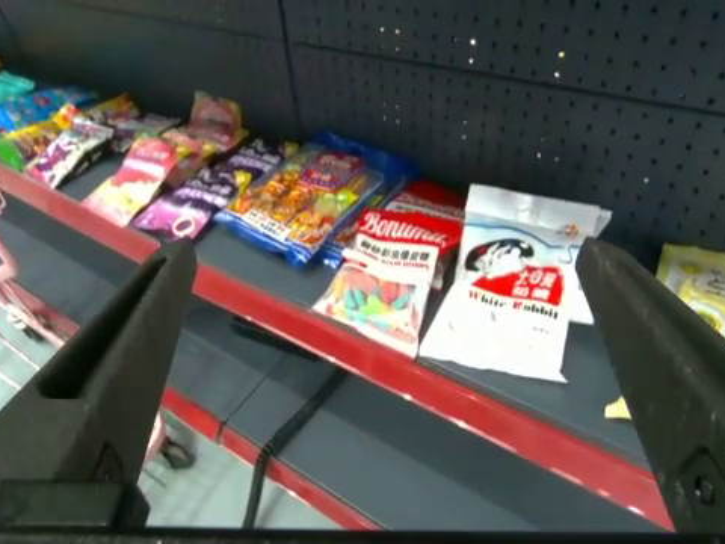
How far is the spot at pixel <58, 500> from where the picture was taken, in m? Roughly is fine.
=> 0.06 m
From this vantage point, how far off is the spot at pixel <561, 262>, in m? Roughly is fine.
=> 0.53 m
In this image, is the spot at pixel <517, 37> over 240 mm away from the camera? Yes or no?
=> Yes
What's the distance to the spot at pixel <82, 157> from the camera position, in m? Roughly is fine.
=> 0.81 m
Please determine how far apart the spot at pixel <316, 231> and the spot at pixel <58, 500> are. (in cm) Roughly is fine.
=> 56 cm
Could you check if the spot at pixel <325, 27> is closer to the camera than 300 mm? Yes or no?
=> No
